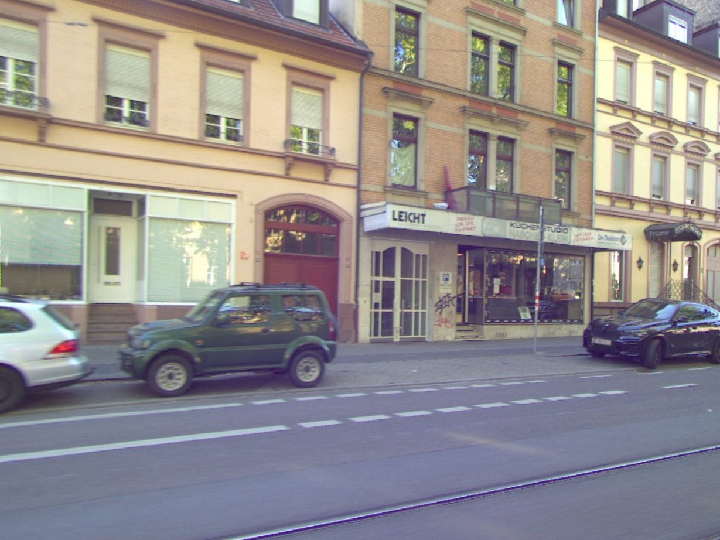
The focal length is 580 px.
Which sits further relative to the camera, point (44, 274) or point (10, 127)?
point (44, 274)

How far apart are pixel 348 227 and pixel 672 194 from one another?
16354mm

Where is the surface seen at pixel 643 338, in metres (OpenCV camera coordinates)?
(7.21, 1.66, 14.09)

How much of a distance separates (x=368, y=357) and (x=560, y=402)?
5589 millimetres

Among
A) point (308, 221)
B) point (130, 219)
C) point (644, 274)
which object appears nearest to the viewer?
point (130, 219)

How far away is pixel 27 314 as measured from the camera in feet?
26.7

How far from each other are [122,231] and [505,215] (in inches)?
434

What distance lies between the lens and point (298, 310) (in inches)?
413

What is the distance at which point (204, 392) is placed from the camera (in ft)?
29.8

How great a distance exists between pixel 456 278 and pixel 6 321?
17942mm

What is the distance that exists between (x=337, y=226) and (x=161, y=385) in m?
9.39

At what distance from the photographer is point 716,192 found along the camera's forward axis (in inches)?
1061

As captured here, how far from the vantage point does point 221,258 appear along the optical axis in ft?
51.9

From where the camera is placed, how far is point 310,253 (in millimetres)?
17112

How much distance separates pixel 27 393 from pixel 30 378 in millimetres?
1001

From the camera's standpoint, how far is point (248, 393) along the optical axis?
9.07 metres

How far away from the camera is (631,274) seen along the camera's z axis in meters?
23.7

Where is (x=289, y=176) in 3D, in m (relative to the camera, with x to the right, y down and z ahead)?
(-1.95, -2.52, 16.64)

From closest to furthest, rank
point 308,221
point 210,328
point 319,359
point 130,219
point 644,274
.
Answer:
point 210,328 < point 319,359 < point 130,219 < point 308,221 < point 644,274

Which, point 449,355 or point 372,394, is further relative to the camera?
point 449,355

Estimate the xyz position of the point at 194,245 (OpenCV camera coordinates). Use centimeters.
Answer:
(-428, -61, 1546)

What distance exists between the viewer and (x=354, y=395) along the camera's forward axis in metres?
8.90
